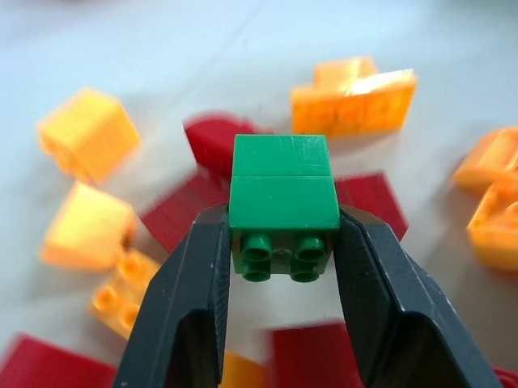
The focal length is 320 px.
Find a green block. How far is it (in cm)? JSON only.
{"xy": [261, 155], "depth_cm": 10.1}
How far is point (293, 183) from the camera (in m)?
0.093
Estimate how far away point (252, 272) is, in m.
0.096
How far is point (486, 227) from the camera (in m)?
0.127
